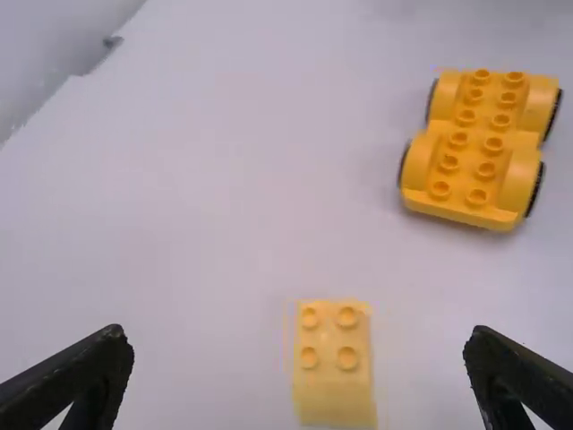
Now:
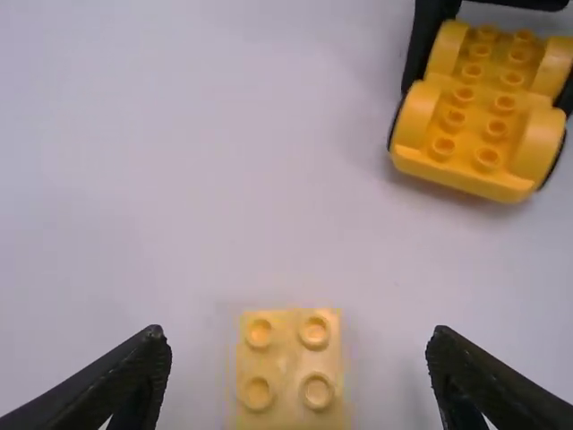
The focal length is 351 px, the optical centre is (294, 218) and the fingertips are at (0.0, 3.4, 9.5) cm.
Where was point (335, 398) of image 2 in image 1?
[360, 362]
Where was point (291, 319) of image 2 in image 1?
[330, 308]
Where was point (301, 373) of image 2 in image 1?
[337, 345]
